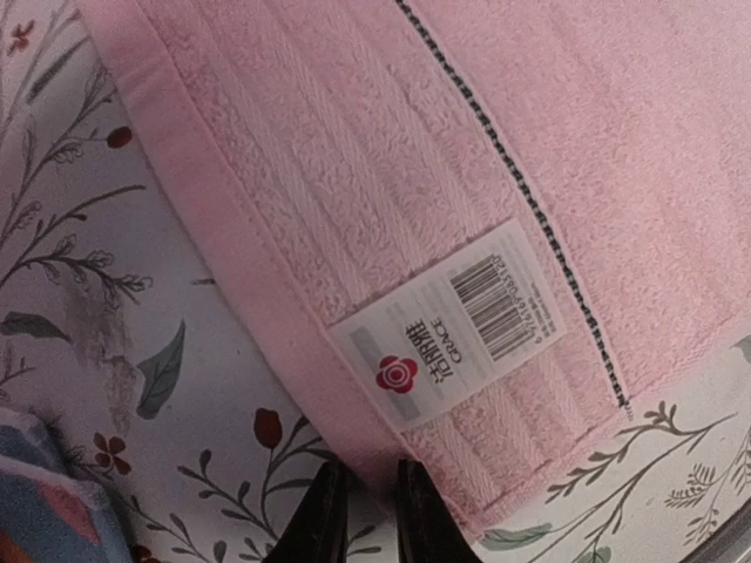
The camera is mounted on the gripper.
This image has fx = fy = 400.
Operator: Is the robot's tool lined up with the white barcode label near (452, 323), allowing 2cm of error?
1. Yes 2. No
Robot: 2. No
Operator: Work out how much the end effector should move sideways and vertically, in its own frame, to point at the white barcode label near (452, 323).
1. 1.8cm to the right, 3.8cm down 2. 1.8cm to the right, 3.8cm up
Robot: 2. 1.8cm to the right, 3.8cm up
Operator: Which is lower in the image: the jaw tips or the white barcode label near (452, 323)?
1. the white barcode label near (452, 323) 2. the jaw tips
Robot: 2. the jaw tips
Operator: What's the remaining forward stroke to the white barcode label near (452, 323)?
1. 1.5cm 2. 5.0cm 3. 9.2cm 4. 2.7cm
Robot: 1. 1.5cm
